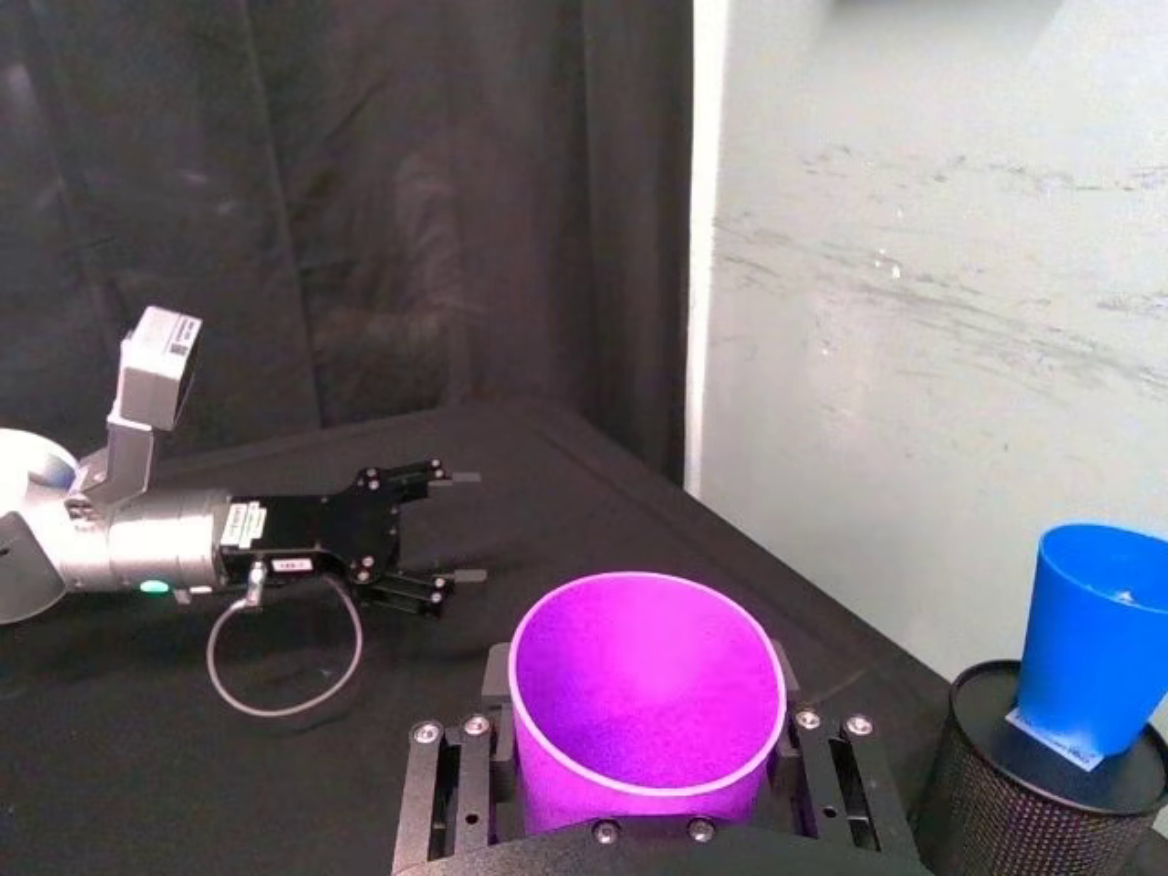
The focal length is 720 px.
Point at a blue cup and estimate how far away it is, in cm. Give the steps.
Pixel: (1092, 683)
Edges: (1083, 750), (1116, 528)
Size in pixels = sqrt((1116 - 1083)^2 + (750 - 528)^2) = 224 px
True size: about 9.5 cm
Depth = focal length * true size / size in pixels = 720 * 9.5 / 224 = 30.5 cm
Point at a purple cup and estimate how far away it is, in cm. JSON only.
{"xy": [646, 679], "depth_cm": 16.7}
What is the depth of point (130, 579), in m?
0.389
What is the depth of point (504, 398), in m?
0.922
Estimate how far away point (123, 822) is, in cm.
37.6
